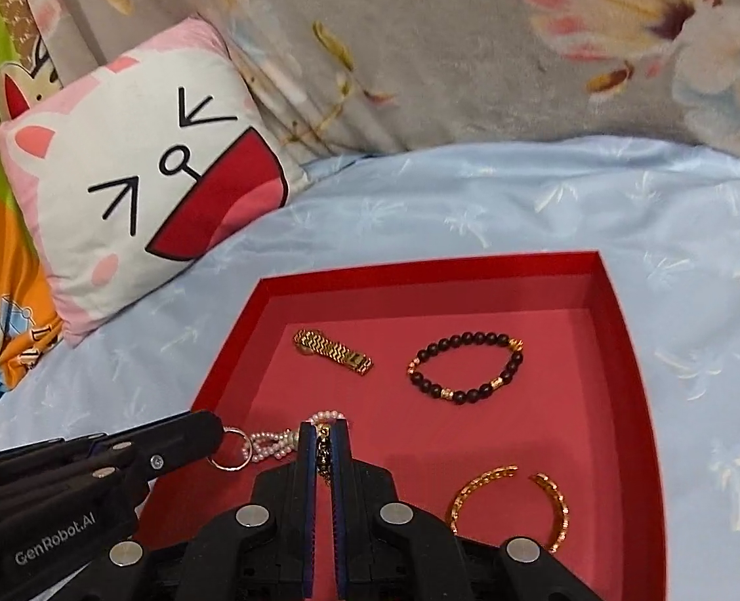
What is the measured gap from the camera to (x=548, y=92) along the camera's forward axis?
34.7 cm

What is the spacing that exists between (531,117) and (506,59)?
0.071 metres

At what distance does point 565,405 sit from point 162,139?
0.455 meters

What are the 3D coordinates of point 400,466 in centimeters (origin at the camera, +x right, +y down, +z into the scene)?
(1.8, 9.1, 21.0)

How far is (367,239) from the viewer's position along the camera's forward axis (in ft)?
1.240

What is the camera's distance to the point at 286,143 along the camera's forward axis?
0.559 metres

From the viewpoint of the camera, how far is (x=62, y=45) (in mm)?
388

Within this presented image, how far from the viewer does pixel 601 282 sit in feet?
0.727

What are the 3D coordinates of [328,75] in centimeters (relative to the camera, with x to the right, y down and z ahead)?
(-4.2, -27.2, 43.4)

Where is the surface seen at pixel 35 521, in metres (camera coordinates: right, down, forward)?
(-0.068, 0.044, 0.053)

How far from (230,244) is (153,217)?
3.73 inches

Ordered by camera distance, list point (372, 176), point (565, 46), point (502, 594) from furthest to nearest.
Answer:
point (372, 176)
point (565, 46)
point (502, 594)

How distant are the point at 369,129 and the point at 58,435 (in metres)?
0.492

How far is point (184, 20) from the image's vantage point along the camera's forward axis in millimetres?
457

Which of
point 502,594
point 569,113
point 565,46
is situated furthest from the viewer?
point 569,113

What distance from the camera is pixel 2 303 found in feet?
1.272

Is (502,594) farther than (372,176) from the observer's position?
No

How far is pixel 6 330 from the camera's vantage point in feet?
1.288

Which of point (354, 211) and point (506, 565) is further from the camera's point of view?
point (354, 211)

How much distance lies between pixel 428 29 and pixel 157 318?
41.5 centimetres

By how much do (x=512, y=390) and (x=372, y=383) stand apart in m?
0.089

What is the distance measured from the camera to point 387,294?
0.286 m

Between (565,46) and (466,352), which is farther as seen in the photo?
(565,46)
